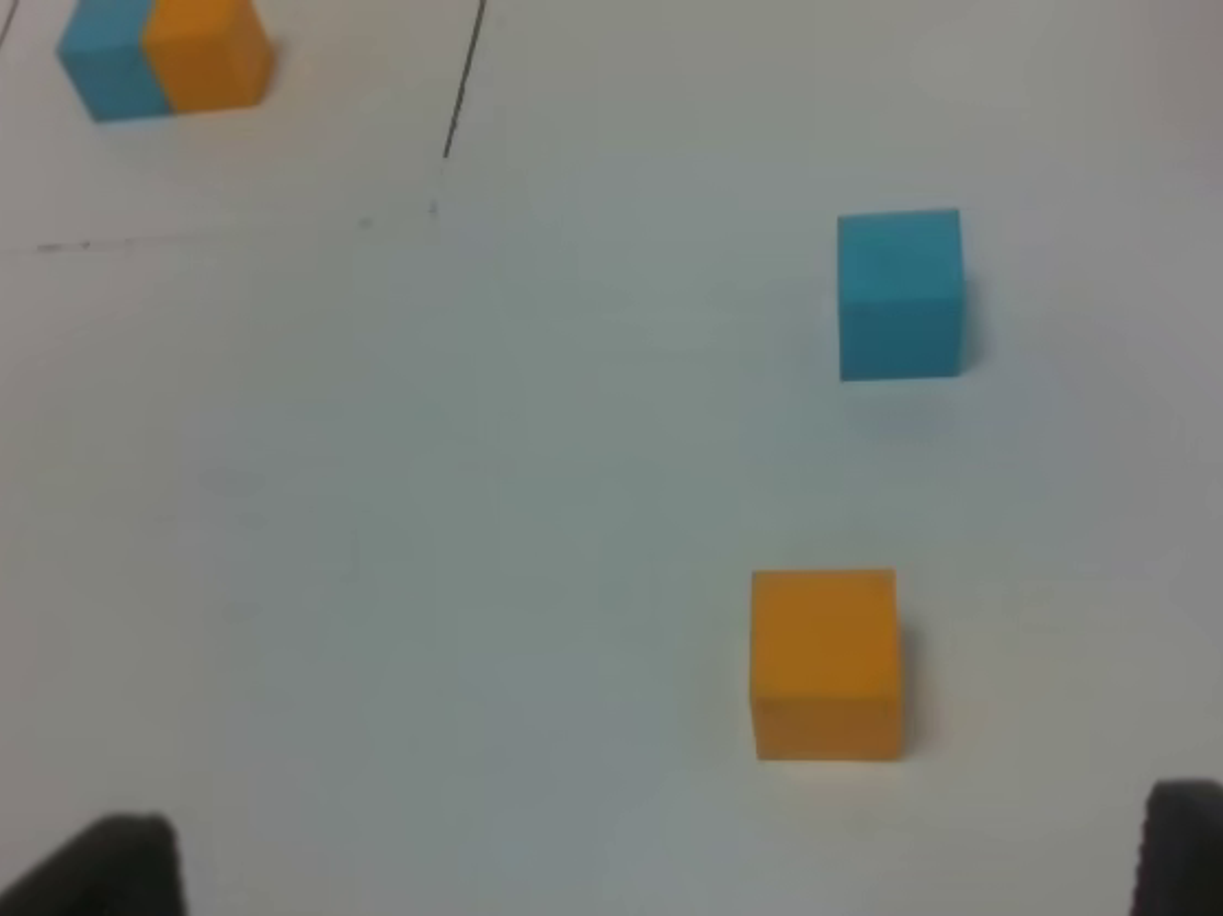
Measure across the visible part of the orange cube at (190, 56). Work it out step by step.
Real size ≈ 5.6 cm
Opposite edges: (147, 56), (272, 56)
Size in pixels = 272 - 147 = 125 px
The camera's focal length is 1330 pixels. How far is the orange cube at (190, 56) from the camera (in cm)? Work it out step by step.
Distance = focal length * real size / size in pixels = 1330 * 5.6 / 125 = 59.6 cm
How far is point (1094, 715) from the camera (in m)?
0.376
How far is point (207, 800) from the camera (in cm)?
39.0
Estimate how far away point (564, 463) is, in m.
0.453
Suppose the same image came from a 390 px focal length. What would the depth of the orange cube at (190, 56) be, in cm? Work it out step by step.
Distance = focal length * real size / size in pixels = 390 * 5.6 / 125 = 17.5 cm
